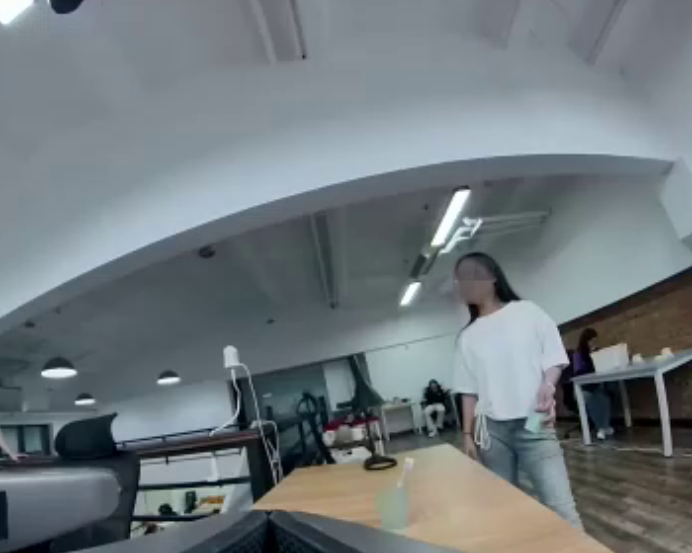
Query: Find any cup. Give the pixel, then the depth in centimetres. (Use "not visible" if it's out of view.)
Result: (394, 502), 53.7 centimetres
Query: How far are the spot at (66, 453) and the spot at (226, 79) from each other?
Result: The straight-line distance between the spot at (66, 453) and the spot at (226, 79) is 244.6 centimetres.
